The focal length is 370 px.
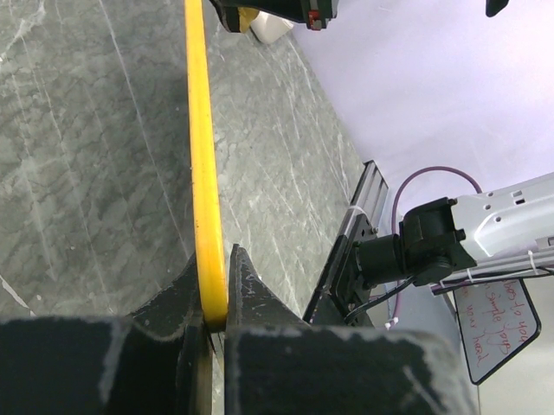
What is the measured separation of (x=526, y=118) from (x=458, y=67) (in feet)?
0.46

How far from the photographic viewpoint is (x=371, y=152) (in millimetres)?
760

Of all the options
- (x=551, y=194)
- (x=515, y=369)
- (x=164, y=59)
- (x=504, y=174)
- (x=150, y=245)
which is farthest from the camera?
(x=515, y=369)

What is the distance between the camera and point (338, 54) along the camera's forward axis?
0.69m

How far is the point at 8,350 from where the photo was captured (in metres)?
0.03

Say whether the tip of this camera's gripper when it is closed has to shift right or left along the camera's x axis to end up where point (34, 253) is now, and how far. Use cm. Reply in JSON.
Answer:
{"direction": "left", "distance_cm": 12.2}

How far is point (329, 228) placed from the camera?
1.714 feet

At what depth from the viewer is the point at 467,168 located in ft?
2.35

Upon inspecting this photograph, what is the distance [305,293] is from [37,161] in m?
0.30

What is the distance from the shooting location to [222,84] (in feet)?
1.38

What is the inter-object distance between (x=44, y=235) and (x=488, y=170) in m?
0.72

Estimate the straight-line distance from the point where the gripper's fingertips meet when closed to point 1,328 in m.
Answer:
0.12

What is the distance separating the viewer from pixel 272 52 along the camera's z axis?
0.56 meters

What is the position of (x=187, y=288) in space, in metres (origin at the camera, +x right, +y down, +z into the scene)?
(-0.023, 0.021, 0.094)

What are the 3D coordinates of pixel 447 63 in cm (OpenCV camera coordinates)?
(27.7, -23.7, 63.8)

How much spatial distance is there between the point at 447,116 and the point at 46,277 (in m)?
0.67

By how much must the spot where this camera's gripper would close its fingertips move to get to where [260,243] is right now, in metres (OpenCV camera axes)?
(0.002, 0.018, 0.236)

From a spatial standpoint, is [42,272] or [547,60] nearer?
[42,272]

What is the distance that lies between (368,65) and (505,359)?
59.8cm

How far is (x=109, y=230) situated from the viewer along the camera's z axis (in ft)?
0.82

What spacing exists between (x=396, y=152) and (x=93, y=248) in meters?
0.63

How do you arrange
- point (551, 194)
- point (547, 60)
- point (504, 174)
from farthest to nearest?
1. point (504, 174)
2. point (547, 60)
3. point (551, 194)

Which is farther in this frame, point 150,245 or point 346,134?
point 346,134

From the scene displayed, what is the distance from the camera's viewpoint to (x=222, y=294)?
0.09 m

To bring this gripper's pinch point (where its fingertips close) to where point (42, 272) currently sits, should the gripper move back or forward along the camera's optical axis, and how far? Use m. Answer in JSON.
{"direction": "forward", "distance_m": 0.057}

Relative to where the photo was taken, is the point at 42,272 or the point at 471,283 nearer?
the point at 42,272

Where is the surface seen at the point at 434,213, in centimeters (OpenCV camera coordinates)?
(18.8, 0.7, 46.7)
